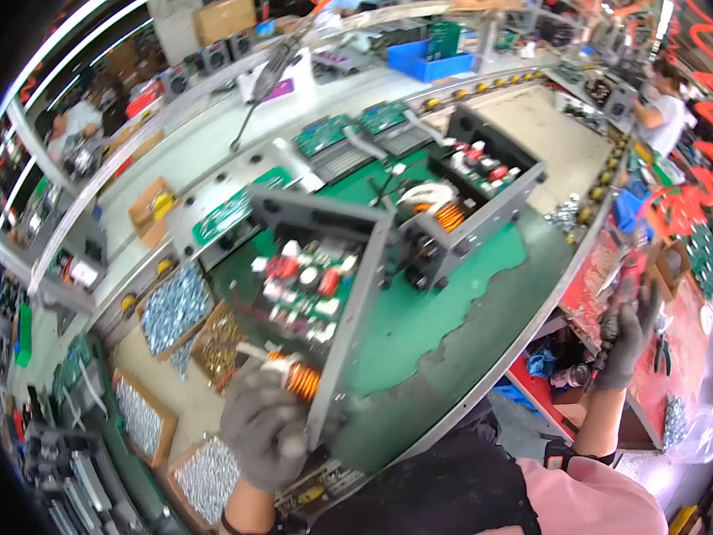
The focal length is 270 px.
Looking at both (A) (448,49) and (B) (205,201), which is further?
(A) (448,49)

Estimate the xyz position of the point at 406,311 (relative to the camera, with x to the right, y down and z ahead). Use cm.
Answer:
(7.8, 6.9, 42.2)

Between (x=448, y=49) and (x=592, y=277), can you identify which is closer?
(x=592, y=277)

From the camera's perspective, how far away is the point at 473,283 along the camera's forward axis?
422 mm

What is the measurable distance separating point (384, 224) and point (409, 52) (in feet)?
2.867

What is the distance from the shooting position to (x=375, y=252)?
0.976ft

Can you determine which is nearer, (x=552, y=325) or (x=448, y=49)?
(x=552, y=325)

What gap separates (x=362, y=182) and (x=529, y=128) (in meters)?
0.751

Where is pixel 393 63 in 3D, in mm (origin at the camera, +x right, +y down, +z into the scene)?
(109, -725, 768)

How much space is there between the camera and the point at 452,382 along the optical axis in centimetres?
36.1

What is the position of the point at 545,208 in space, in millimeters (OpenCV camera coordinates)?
(518, -168, 614)

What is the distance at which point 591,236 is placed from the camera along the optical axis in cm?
46.6

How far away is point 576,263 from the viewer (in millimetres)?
442

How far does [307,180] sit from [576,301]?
593 millimetres

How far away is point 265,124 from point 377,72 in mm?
417

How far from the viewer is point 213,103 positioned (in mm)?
807

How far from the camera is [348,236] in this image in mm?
355

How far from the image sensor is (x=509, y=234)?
1.565 feet

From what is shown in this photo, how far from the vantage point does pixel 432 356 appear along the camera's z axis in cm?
38.5

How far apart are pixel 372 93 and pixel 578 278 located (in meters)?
0.753

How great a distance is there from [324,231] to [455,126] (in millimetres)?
355
